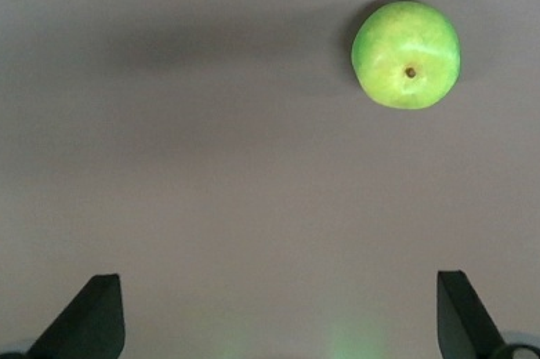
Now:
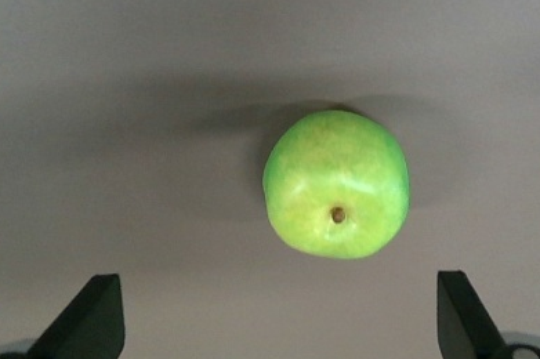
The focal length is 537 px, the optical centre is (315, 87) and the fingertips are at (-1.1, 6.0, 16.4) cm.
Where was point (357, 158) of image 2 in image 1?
[425, 28]
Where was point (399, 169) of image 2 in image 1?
[454, 39]
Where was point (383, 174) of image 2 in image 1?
[443, 40]
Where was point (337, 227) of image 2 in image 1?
[410, 81]
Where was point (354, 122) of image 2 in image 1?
[420, 6]
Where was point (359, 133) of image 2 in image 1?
[425, 12]
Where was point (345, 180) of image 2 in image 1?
[417, 45]
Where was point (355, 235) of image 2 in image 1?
[423, 87]
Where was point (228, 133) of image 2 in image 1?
[320, 23]
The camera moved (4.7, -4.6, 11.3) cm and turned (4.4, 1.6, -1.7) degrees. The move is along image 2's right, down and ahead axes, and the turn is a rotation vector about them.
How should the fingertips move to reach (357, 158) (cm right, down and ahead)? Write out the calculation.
Same point in image 1: (425, 28)
Lens distortion: small
With the camera's turn undone = (425, 28) rotated by (-4.4, -1.6, 1.7) degrees = (410, 73)
Parallax in y = 73 - 158 = -85 px
Pixels from centre = 73 - 87 = -14 px
Depth = (focal length * move down - pixels from centre * move ahead) / parallax = (537 * (-4.6) - (-14) * 11.3) / (-85) = (-2470.2 - (-158.2)) / (-85) = -2312 / (-85) = 27.2 cm
Right of the camera = (x - centre x) * depth / focal length = (357 - 315) * 27.2 / 537 = 2.1 cm
Down from the camera = (y - centre y) * depth / focal length = (158 - 87) * 27.2 / 537 = 3.6 cm
Offset = (right, down, depth) - fingertips = (2.1, 3.6, 27.2) - (-1.1, 6.0, 16.4) = (3.2, -2.4, 10.8) cm
Would the fingertips close on that exact spot? no
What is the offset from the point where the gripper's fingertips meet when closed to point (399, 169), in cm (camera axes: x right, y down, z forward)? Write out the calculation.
Same point in image 1: (454, 39)
Lens distortion: small
With the camera's turn undone = (454, 39) rotated by (-4.4, -1.6, 1.7) degrees = (438, 84)
Parallax in y = 84 - 169 = -85 px
Pixels from centre = 84 - 87 = -3 px
Depth = (focal length * move down - pixels from centre * move ahead) / parallax = (537 * (-4.6) - (-3) * 11.3) / (-85) = (-2470.2 - (-33.9)) / (-85) = -2436.3 / (-85) = 28.7 cm
Right of the camera = (x - centre x) * depth / focal length = (399 - 315) * 28.7 / 537 = 4.5 cm
Down from the camera = (y - centre y) * depth / focal length = (169 - 87) * 28.7 / 537 = 4.4 cm
Offset = (right, down, depth) - fingertips = (4.5, 4.4, 28.7) - (-1.1, 6.0, 16.4) = (5.6, -1.6, 12.3) cm
Would the fingertips close on that exact spot? no
